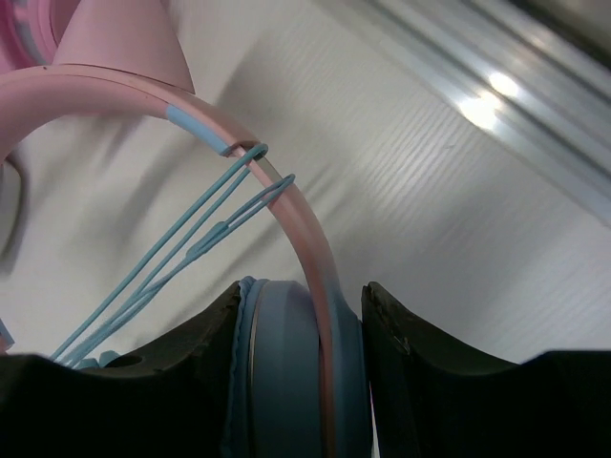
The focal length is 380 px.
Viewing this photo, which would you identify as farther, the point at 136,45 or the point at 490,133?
the point at 490,133

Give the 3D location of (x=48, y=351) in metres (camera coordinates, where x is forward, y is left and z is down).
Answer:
(0.297, 0.209, 0.096)

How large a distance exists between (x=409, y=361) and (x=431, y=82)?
0.526 ft

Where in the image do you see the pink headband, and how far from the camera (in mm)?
(304, 224), 110 mm

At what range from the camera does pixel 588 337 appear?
18.1 cm

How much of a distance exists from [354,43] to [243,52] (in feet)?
0.217

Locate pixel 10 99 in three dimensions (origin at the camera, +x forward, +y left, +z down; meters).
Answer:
(0.123, 0.100, -0.044)

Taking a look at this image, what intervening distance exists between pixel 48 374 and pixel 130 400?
0.043 feet

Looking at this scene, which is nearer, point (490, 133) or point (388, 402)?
point (388, 402)

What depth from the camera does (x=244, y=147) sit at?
0.371ft

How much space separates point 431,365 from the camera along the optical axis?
0.216 feet

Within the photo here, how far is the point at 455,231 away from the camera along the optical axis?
194mm

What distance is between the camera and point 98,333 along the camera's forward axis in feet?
0.909

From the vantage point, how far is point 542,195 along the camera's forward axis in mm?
181

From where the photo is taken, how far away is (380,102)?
0.655 feet

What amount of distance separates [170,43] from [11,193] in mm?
225

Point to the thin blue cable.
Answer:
(198,252)

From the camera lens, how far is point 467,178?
7.49 inches

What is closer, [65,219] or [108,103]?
[108,103]
